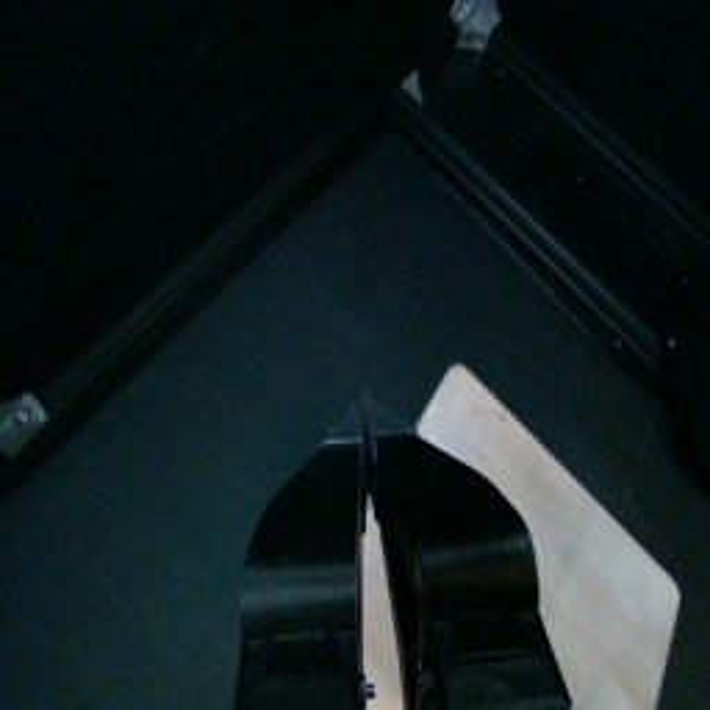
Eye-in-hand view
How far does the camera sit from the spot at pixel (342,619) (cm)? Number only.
7.1
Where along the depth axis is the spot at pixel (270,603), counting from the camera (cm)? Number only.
7.0
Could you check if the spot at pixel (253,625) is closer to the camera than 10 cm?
Yes.
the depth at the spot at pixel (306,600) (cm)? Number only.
7.0
